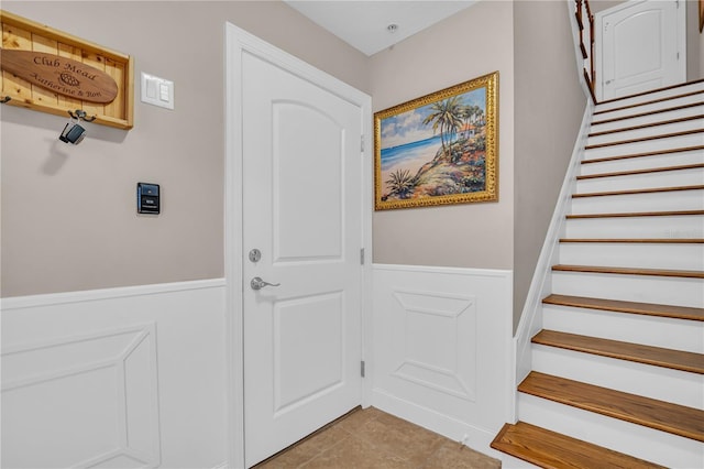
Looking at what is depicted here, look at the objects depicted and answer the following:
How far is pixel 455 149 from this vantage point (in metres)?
1.94

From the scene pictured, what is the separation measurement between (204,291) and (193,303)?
66 millimetres

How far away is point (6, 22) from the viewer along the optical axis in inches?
40.3

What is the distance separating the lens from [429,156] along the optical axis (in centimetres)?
205

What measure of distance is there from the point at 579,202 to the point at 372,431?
2.15 m

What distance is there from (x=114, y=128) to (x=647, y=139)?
346 centimetres

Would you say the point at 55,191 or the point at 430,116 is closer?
the point at 55,191

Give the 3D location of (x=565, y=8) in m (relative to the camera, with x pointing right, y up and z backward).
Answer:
(1.72, 1.82, -2.73)

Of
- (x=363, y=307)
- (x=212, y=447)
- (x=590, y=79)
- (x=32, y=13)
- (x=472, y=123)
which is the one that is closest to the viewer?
(x=32, y=13)

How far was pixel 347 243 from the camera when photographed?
7.15ft

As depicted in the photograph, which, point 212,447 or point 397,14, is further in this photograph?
point 397,14

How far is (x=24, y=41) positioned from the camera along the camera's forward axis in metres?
1.06

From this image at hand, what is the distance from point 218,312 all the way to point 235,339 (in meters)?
0.17

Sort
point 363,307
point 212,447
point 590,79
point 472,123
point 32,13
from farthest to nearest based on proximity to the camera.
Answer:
point 590,79 > point 363,307 > point 472,123 > point 212,447 > point 32,13

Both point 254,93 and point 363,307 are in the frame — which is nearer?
point 254,93

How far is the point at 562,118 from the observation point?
2535mm

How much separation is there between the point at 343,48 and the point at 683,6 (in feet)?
14.4

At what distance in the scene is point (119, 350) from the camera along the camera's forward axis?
1268mm

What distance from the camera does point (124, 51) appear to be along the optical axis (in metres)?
1.27

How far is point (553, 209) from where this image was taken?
2.30 m

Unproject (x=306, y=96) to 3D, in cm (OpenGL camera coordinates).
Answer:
(-26, 79, -193)

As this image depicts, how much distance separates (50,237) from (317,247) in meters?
1.19

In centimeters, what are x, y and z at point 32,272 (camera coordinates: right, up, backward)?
(-103, -12, -109)
